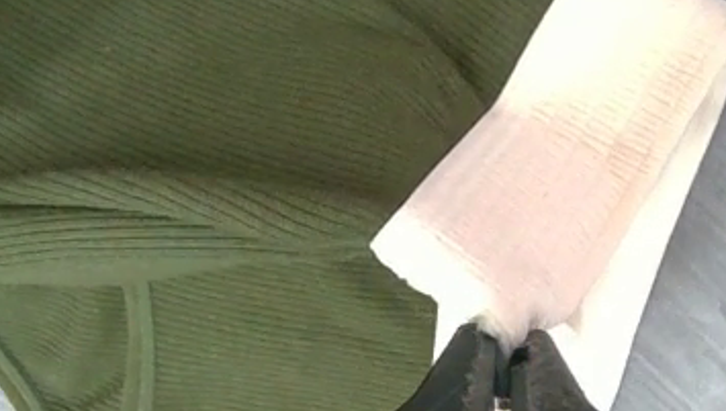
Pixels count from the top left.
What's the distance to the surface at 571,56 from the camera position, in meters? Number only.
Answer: 0.163
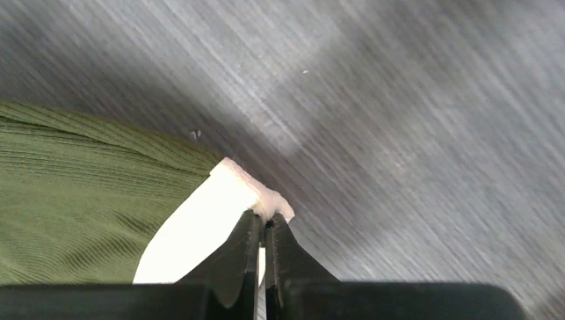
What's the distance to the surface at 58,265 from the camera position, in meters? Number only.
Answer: 0.184
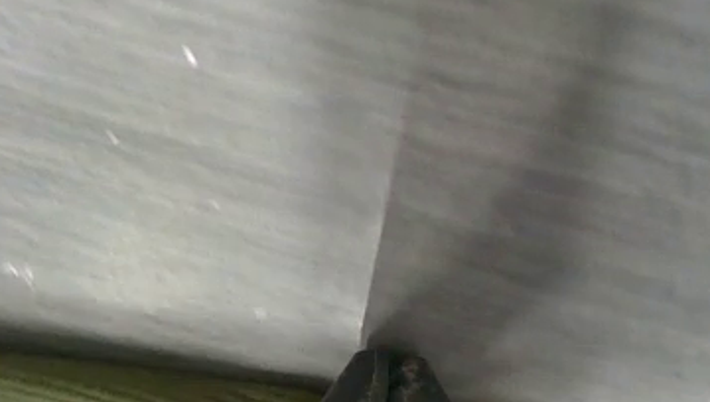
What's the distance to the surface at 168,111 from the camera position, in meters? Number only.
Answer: 0.122
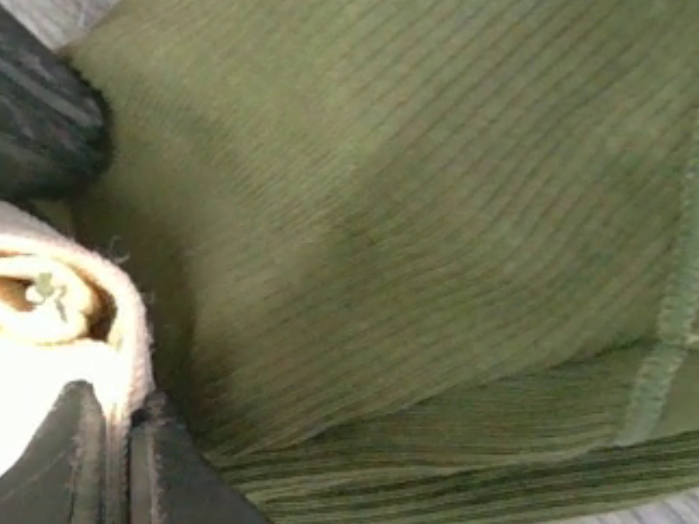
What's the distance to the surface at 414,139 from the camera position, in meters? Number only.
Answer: 0.127
